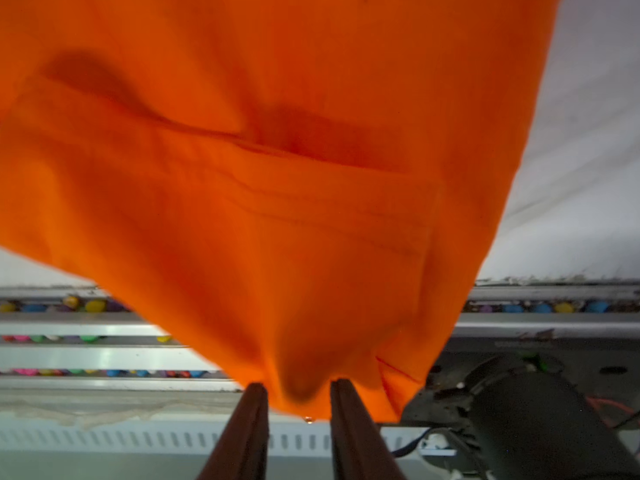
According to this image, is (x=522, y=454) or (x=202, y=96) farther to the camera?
(x=522, y=454)

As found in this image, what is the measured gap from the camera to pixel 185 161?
115 mm

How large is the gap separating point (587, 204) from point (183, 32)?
19.6 centimetres

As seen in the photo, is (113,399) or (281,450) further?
(281,450)

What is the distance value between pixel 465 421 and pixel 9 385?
0.314 meters

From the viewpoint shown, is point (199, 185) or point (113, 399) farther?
point (113, 399)

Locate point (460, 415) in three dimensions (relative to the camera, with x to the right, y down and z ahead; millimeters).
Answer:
(75, 89, 168)

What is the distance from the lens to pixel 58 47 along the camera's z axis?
0.325 ft

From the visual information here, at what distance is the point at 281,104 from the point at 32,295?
220mm

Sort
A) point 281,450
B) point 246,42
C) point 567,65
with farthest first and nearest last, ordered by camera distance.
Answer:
point 281,450 > point 567,65 > point 246,42

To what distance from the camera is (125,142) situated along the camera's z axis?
4.30 inches

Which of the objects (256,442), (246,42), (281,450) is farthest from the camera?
(281,450)

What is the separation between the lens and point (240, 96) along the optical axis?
107 millimetres

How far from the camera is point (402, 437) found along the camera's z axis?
0.710 ft

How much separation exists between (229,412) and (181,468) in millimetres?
89

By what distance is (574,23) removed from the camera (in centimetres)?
12.0

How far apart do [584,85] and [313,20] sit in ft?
0.387

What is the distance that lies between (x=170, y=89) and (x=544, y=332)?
0.782 feet

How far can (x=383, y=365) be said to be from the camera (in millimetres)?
162

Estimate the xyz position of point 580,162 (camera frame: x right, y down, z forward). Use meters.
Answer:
(0.121, -0.034, 0.145)

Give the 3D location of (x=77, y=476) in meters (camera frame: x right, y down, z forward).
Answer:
(-0.217, 0.197, 0.247)

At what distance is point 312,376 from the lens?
12.1 centimetres

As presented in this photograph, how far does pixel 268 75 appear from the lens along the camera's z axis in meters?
0.107
